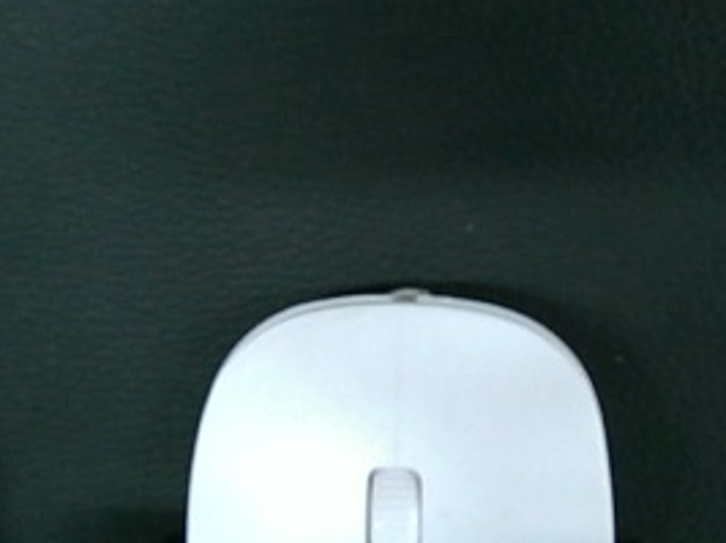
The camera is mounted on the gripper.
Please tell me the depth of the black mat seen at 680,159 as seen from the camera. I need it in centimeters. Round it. Somewhere near 14 cm.
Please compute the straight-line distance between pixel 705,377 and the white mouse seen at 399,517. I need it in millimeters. I'd say 50 mm.
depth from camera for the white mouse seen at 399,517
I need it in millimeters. The white mouse seen at 399,517 sits about 136 mm away.
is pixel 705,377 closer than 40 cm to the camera yes
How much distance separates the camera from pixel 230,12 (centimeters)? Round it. 15 cm.
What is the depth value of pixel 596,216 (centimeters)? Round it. 15 cm.
